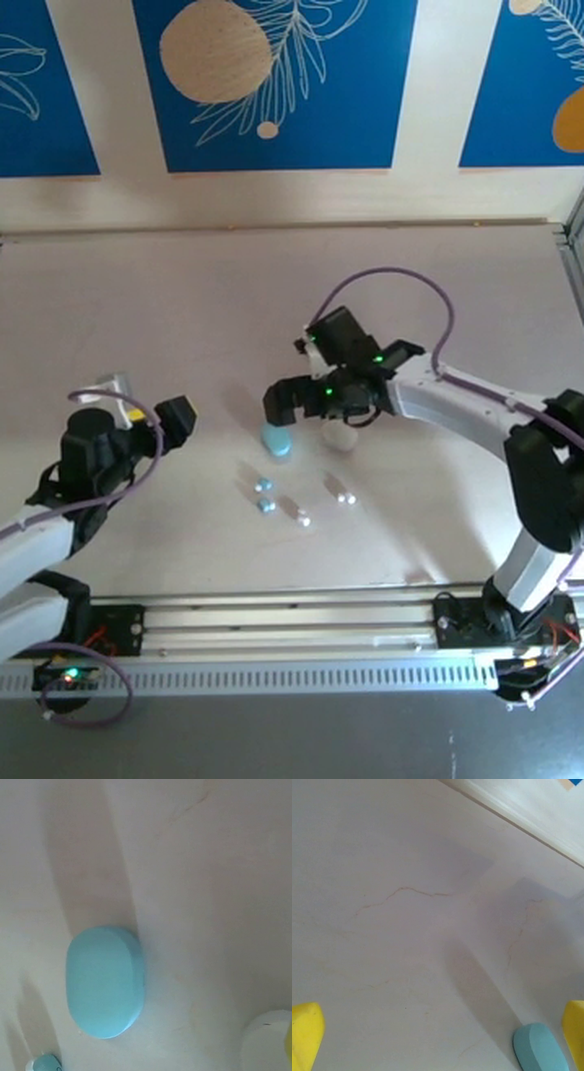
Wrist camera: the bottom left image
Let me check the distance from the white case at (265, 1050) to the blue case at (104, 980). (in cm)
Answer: I'd say 8.1 cm.
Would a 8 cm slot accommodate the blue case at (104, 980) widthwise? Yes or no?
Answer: Yes
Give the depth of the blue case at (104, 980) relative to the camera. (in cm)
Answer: The blue case at (104, 980) sits about 16.0 cm away.
